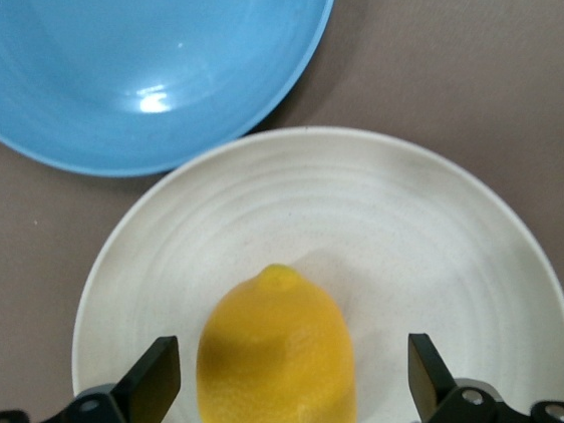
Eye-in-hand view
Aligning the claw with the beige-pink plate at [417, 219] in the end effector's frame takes 5.4 cm right and 5.0 cm up.
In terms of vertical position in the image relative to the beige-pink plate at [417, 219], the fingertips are further down.
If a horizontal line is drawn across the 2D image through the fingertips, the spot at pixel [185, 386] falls below it.
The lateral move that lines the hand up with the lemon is 0.4 cm left.
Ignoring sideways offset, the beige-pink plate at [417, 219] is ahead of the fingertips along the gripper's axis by 1.3 cm.
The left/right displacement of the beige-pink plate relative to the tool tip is 5.4 cm right.
